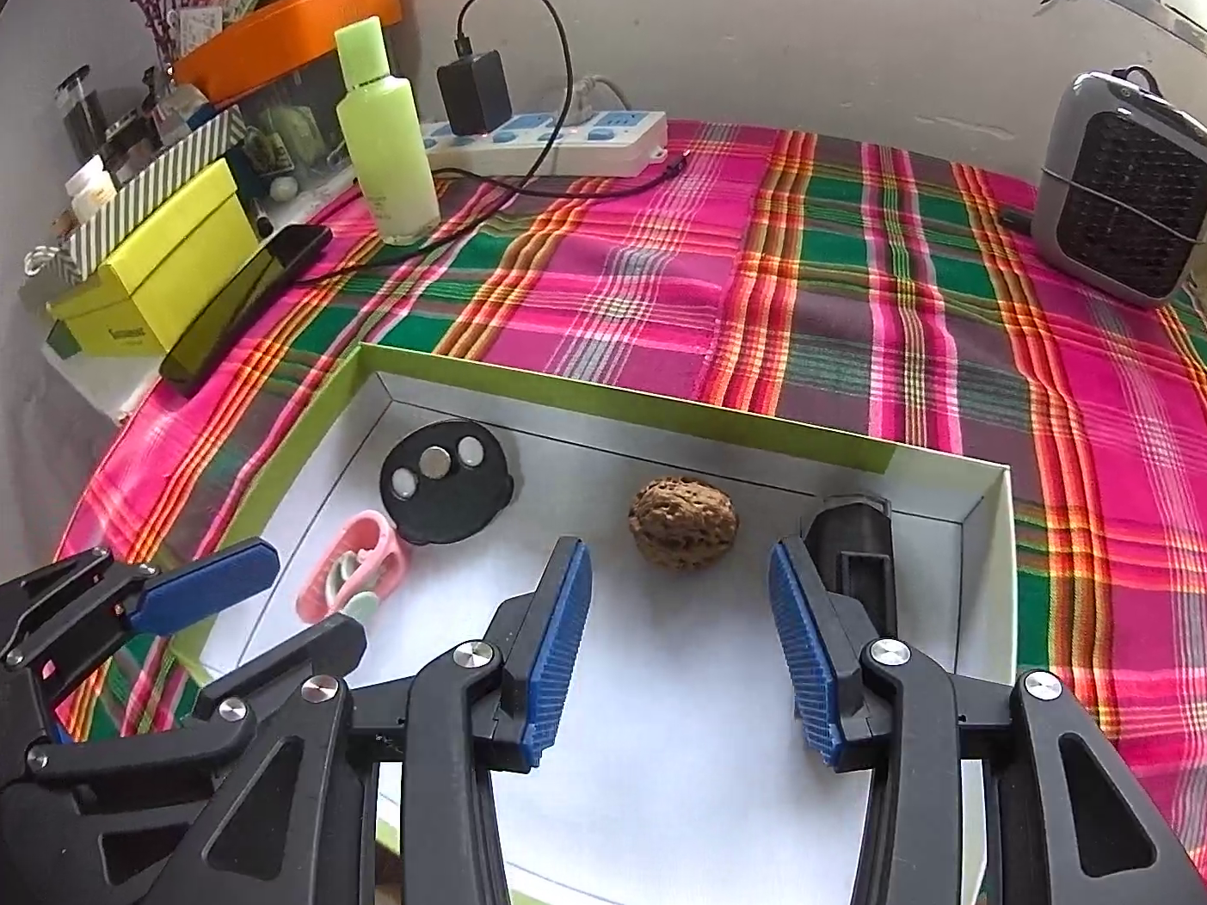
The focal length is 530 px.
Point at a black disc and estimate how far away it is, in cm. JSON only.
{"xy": [445, 480], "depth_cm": 16.2}
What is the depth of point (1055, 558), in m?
0.150
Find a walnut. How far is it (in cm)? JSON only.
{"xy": [681, 523], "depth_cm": 14.2}
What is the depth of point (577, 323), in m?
0.236
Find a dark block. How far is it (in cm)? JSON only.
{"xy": [852, 549], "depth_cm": 13.7}
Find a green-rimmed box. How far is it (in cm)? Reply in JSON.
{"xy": [627, 402], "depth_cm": 16.5}
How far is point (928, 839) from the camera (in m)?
0.041
